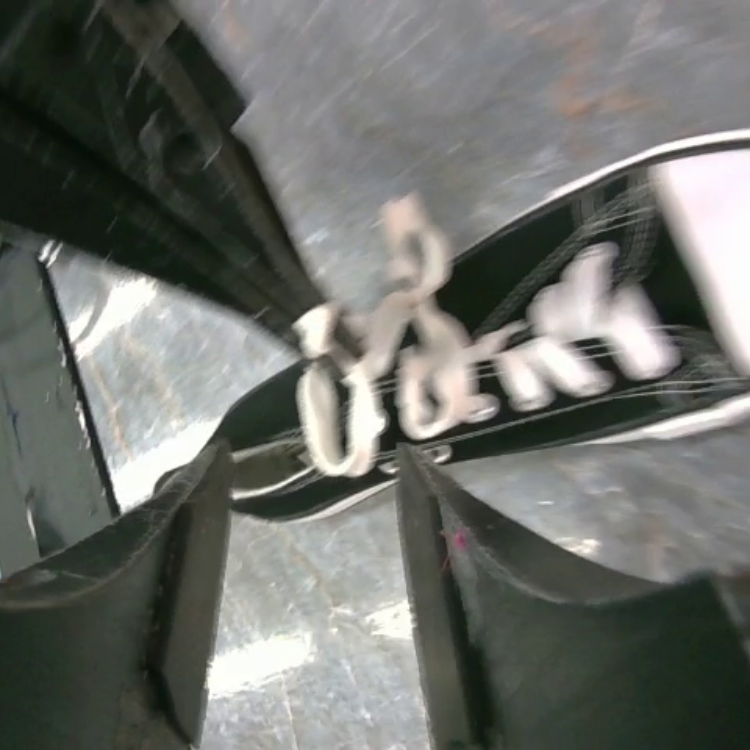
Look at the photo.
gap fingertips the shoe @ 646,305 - 0.107 m
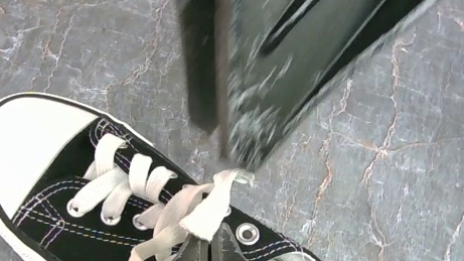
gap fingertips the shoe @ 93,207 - 0.071 m
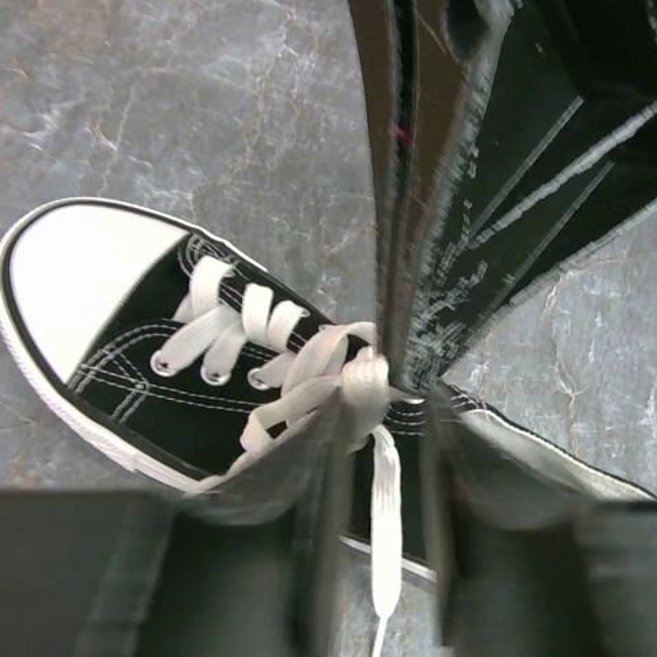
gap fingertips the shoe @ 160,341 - 0.087 m
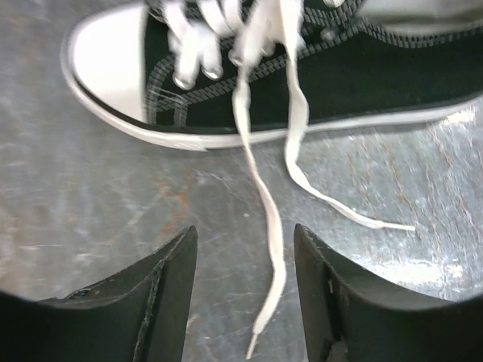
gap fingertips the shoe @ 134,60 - 0.116 m
